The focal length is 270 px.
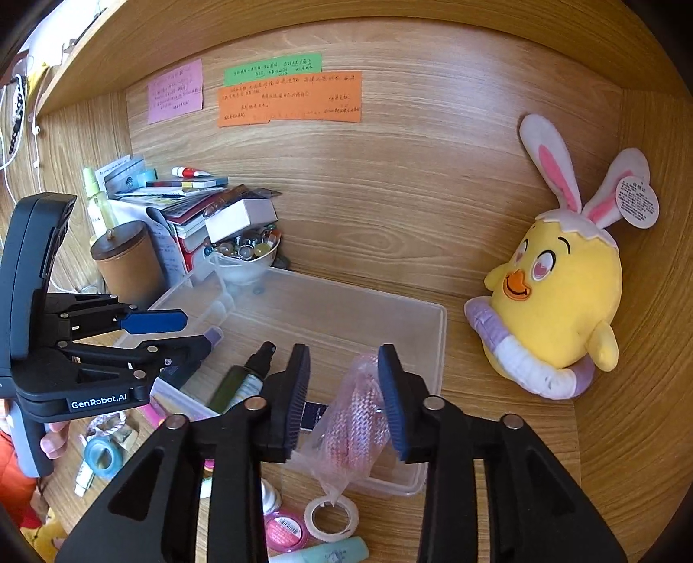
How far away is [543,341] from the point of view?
17.2cm

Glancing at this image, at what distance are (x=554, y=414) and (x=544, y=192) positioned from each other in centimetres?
25.3

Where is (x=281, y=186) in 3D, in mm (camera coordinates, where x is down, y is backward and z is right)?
(-139, -345, -82)

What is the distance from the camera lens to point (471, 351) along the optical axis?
0.912ft

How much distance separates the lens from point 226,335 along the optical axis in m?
0.286

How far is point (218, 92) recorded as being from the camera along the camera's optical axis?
0.907ft

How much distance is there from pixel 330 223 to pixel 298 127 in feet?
0.453

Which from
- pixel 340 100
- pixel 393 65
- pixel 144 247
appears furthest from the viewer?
pixel 144 247

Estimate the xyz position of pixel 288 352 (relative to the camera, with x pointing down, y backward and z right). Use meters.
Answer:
(0.069, -0.276, -0.056)

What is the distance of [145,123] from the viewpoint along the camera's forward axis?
0.327m

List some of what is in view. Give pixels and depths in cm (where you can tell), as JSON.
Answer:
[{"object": "clear plastic bin", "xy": [347, 299]}, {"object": "bagged pink rope", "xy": [360, 416]}, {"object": "yellow chick plush", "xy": [559, 303], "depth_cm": 16.3}, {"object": "dark green pump bottle", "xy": [241, 381]}]

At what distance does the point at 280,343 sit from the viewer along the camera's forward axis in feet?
0.935

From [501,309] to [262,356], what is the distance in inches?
9.02

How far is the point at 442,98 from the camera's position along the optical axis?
220mm

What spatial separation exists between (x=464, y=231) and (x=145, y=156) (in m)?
0.572

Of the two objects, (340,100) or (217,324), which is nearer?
(340,100)

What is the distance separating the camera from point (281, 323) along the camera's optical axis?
305 millimetres
